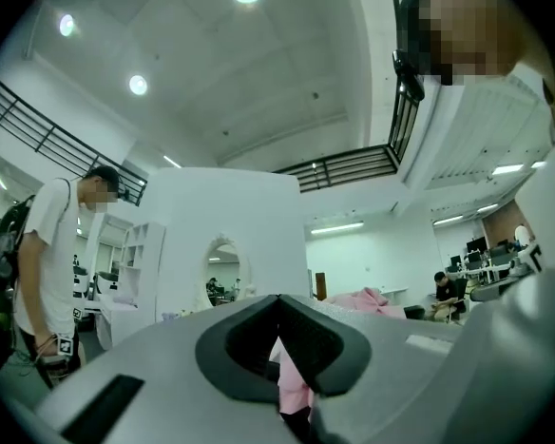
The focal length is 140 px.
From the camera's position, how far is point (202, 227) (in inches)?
57.71

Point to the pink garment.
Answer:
(364, 299)

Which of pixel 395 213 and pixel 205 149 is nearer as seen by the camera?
pixel 395 213

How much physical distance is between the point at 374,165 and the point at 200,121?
5.871 meters

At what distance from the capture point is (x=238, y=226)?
127.8cm

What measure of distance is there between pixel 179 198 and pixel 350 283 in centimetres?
396.1

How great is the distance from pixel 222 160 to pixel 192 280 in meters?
6.263

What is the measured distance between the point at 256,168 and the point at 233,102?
3271mm

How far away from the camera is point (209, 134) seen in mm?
5004

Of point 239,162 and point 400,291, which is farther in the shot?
point 239,162

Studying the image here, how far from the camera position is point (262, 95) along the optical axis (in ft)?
12.326

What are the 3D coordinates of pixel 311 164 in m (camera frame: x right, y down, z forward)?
(0.803, -1.367, 3.245)

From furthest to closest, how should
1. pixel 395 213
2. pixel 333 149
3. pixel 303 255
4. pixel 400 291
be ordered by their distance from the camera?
pixel 333 149 → pixel 395 213 → pixel 400 291 → pixel 303 255

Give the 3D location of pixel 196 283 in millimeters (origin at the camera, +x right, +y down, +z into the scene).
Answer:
(-764, 580, 1192)

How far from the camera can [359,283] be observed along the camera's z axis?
10.007ft

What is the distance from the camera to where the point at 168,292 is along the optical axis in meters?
1.385

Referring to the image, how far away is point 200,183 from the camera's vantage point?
1.805m

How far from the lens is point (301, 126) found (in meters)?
4.826
